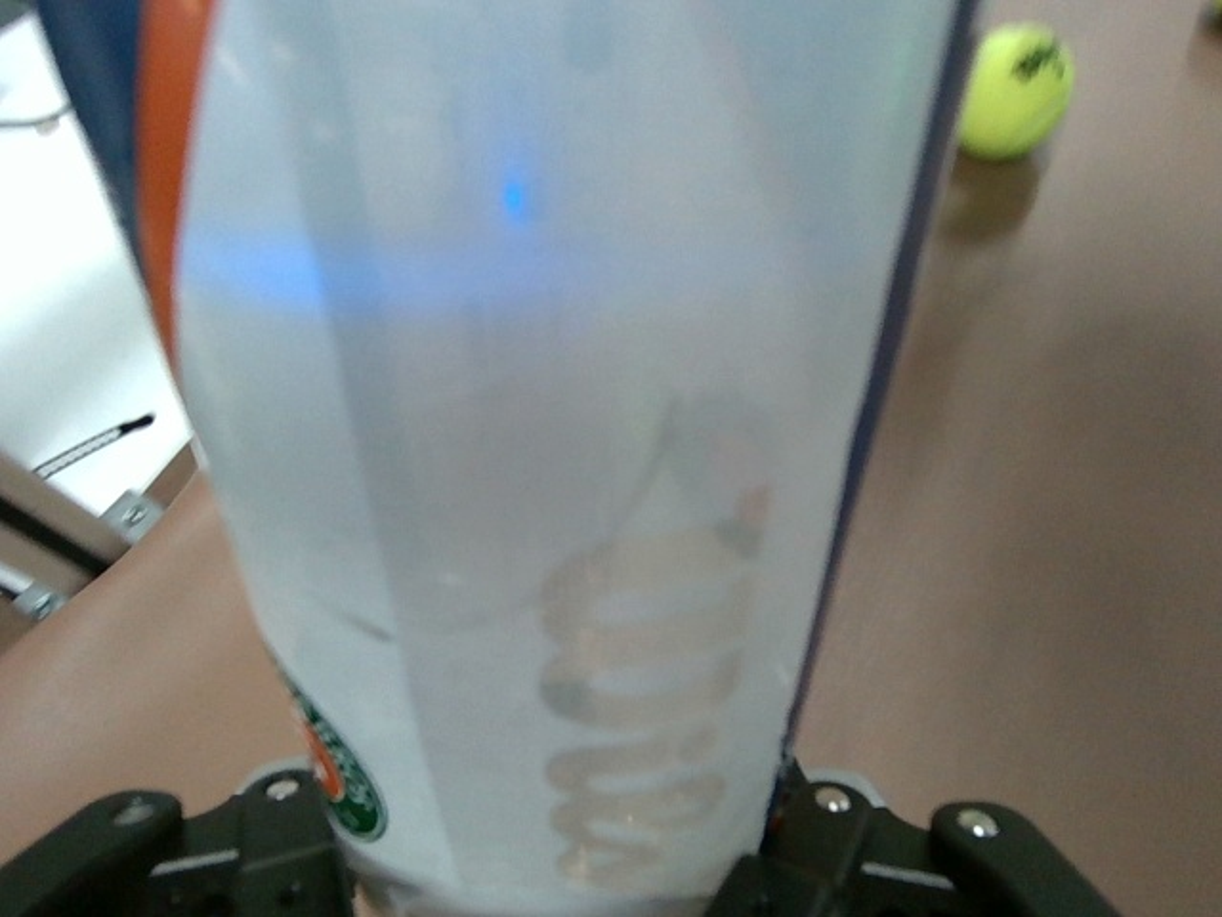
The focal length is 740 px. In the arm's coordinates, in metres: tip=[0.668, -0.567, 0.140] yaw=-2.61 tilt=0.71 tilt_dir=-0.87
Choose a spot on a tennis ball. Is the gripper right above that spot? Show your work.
Tennis ball: at (1020, 85)
Going straight down, the gripper lands at: (570, 746)
Gap right in the image ≈ 0.230 m
Gap up in the image ≈ 0.363 m
Image right, in the arm's axes = (cos(yaw), sin(yaw)) = (cos(-2.61), sin(-2.61)) = (-0.862, -0.507)
Image up, in the arm's axes = (-sin(yaw), cos(yaw)) = (0.507, -0.862)
Move = gap right × image right + gap up × image up = 0.230 × (-0.862, -0.507) + 0.363 × (0.507, -0.862) = (-0.014, -0.430) m
Target = tip + move = (0.668, -0.567) + (-0.014, -0.430) = (0.654, -0.997) m
Length of the move = √((-0.014)² + (-0.430)²) = 0.430 m
Lined up (within 0.02 m)? 0.430 ≥ 0.02, so no
